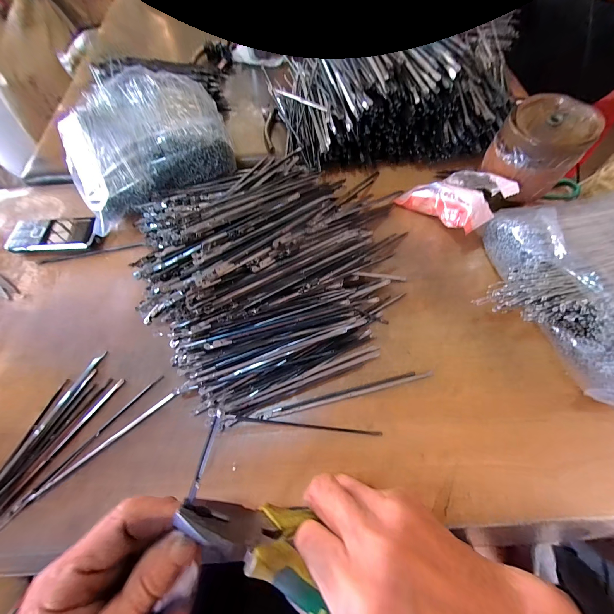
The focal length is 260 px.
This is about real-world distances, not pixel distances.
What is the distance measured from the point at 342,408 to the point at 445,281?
19.7 cm

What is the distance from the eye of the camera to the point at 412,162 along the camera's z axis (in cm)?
40.7

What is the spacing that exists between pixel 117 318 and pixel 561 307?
470mm

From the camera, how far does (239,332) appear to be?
27.2 centimetres

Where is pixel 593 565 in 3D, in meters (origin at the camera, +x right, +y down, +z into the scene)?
(0.611, 0.551, 0.553)

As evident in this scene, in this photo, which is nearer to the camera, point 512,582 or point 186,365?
point 512,582

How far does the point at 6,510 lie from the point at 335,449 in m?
0.315

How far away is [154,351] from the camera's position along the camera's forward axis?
301 mm

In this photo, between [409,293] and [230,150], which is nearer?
[409,293]

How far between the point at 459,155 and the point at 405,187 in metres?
0.098

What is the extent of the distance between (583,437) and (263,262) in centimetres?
35.0

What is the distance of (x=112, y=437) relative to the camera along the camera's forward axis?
26.5 cm

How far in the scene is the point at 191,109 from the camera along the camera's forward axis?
0.388 meters

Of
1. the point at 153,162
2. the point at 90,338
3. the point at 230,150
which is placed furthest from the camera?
the point at 230,150

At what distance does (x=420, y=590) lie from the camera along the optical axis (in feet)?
0.396

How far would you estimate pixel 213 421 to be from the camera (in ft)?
0.864

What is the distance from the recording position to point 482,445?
0.805 feet

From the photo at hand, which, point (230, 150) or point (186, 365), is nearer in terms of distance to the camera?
point (186, 365)

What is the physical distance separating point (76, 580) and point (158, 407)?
15.7 centimetres

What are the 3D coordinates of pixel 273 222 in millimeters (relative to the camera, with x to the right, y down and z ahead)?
(-36, -92, 282)

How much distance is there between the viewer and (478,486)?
0.232 meters

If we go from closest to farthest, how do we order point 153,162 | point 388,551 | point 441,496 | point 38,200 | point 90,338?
1. point 388,551
2. point 441,496
3. point 90,338
4. point 153,162
5. point 38,200

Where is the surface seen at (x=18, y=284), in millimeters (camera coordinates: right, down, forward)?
(-391, -31, 351)
